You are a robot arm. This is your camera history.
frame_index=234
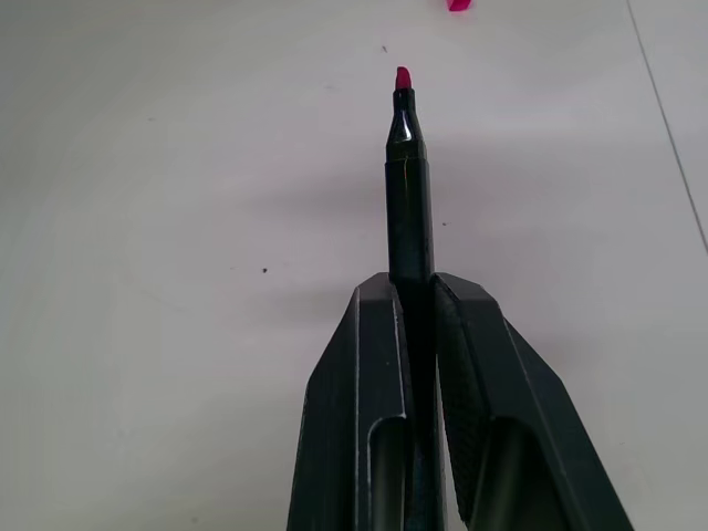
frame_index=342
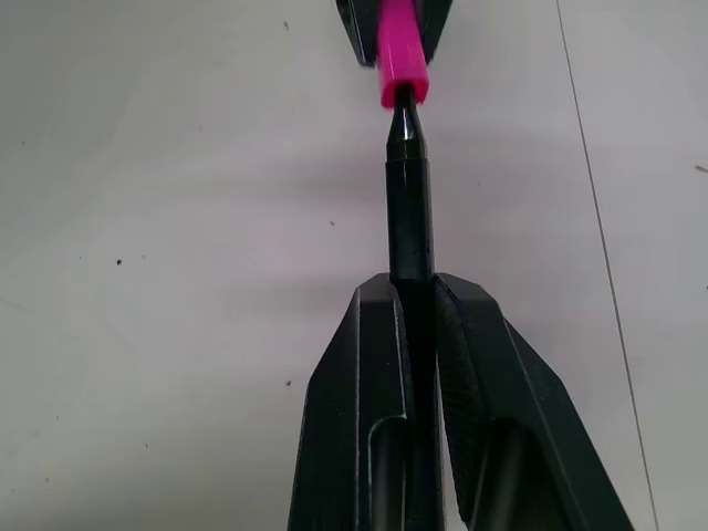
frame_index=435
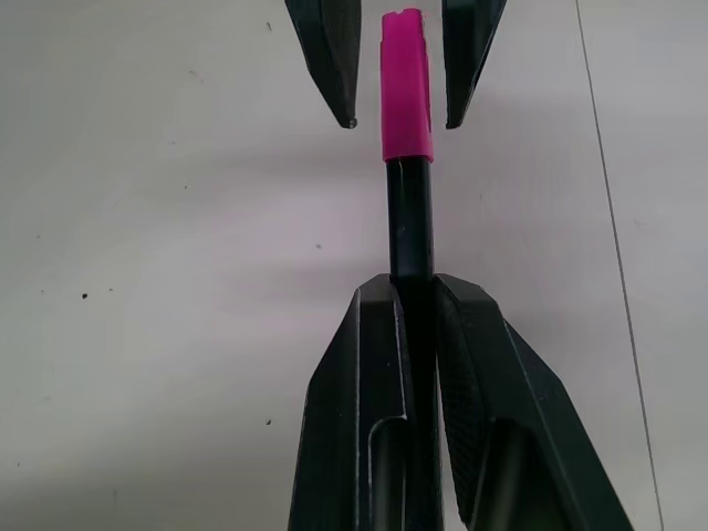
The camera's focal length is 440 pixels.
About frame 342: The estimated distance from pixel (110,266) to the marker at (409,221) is 6.1 in.
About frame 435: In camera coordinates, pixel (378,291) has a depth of 3.4 in.
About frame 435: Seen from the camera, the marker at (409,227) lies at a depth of 3.7 in.
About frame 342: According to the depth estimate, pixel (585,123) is 9.5 in from the camera.
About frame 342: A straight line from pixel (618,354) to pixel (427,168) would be 7.0 in long.
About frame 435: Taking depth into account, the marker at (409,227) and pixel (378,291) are 0.7 in apart.
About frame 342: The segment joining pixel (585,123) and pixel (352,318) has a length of 8.9 in.
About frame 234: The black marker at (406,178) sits 3.8 in from the camera.
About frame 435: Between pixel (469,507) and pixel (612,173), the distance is 7.7 in.
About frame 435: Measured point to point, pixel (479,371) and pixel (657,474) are 7.4 in apart.
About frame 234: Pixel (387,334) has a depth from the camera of 2.7 in.
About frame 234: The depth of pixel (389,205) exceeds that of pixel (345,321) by 0.9 in.
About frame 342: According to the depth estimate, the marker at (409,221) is 3.8 in from the camera.
